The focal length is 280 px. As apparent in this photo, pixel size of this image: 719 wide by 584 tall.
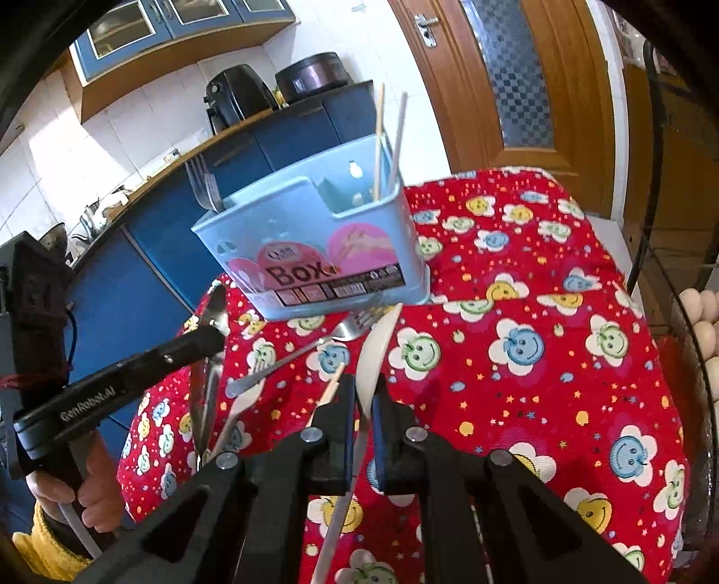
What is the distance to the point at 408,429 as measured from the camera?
0.082m

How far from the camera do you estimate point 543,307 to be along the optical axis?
0.553 feet

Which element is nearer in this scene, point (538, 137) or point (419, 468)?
point (419, 468)

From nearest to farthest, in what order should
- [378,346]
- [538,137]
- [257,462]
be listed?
[257,462], [378,346], [538,137]

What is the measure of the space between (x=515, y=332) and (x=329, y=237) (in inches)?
5.85

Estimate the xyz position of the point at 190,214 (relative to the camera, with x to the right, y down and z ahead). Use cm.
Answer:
(-43.5, -24.8, 57.5)

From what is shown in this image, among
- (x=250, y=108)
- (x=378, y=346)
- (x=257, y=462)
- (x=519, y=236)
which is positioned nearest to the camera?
(x=257, y=462)

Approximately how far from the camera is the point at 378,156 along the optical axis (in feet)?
0.621

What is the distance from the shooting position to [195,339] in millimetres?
146

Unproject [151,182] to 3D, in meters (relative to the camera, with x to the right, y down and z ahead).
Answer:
(-0.485, -0.302, 0.449)

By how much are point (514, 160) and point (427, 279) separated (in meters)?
1.195

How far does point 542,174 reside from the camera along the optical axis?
300mm

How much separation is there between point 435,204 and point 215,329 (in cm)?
31.4

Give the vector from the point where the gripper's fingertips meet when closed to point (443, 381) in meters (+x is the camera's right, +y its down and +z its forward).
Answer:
(0.054, 0.010, 0.046)

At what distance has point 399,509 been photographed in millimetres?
127

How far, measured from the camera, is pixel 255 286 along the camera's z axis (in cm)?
25.5

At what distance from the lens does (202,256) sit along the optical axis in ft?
2.072

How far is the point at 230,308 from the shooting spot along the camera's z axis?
0.367 metres

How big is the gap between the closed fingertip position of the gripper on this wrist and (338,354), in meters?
0.099

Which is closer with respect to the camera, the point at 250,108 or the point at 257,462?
the point at 257,462

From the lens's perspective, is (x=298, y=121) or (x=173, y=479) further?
(x=298, y=121)

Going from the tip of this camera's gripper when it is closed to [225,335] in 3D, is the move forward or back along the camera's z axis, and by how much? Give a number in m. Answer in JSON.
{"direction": "forward", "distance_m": 0.034}

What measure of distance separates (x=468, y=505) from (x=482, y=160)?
1405 mm

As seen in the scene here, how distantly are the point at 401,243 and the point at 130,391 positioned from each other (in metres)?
0.197

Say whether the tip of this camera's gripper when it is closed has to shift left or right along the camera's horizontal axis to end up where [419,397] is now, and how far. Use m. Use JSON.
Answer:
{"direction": "right", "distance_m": 0.038}

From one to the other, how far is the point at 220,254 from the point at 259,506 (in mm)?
239

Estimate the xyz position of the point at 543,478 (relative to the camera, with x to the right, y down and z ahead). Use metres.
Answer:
(0.099, 0.090, 0.104)
